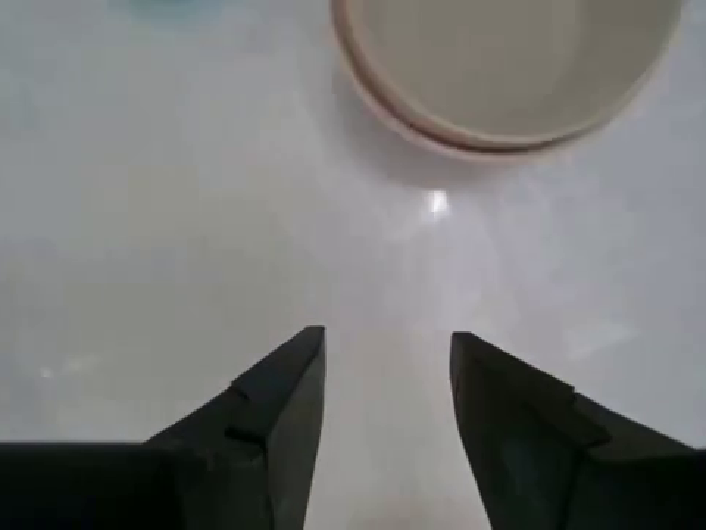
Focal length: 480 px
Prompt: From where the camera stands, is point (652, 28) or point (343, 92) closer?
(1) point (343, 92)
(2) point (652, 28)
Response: 2

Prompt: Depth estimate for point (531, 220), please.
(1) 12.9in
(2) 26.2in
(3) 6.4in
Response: 1

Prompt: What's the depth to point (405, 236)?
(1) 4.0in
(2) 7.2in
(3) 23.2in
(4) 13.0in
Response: 4

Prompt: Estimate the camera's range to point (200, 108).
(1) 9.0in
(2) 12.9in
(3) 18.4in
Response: 2

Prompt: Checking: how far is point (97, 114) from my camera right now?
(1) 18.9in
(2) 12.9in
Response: 2

